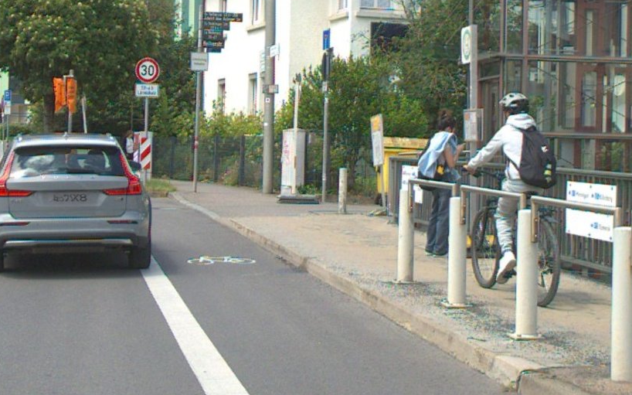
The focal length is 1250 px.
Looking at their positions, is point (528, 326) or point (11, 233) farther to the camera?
point (11, 233)

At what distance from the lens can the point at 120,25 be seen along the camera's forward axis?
133 feet

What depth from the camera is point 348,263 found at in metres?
12.8

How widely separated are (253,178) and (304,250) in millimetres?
18696

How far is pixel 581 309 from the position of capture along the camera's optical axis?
32.0 feet

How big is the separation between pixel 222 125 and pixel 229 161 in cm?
466

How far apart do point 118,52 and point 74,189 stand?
28.8 m

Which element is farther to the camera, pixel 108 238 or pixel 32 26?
pixel 32 26

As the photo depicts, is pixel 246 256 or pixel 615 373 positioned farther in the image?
pixel 246 256

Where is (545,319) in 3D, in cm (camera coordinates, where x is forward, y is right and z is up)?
(922, 166, -84)

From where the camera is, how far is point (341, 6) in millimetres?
39245

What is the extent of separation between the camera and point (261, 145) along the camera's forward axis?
3435cm

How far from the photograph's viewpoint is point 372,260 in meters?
13.1

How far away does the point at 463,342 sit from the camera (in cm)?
859

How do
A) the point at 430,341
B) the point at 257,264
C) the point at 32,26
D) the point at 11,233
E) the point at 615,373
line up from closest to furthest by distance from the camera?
the point at 615,373 → the point at 430,341 → the point at 11,233 → the point at 257,264 → the point at 32,26

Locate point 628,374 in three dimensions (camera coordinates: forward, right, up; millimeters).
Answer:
(7096, 1729, -930)

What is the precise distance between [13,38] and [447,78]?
17.2m

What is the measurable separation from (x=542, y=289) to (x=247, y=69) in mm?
33855

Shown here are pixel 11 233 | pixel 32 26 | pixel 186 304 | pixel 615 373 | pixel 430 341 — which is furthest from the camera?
pixel 32 26

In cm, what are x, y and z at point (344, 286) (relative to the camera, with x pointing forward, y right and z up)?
(1207, 27, -81)

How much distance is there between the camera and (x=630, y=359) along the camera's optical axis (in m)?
7.07

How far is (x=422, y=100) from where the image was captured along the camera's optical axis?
29409 mm

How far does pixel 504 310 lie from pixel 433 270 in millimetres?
2662
